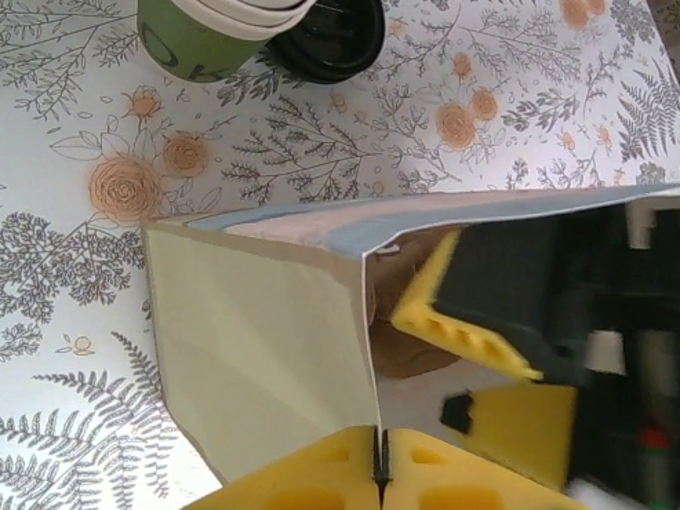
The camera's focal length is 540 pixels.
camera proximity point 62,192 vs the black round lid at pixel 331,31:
point 62,192
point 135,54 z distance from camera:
335 millimeters
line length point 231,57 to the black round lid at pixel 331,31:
108 millimeters
